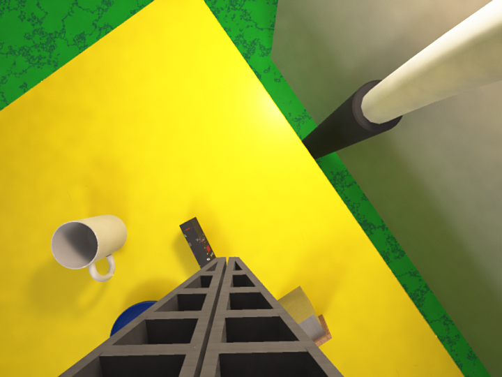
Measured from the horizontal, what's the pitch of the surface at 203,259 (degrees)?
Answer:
about 0 degrees
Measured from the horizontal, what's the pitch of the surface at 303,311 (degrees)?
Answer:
about 90 degrees
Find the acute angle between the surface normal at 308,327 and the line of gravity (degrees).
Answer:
about 0 degrees
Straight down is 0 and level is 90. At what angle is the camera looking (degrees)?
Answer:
about 1 degree
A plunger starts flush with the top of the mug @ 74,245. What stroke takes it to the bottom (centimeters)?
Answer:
about 8.6 cm
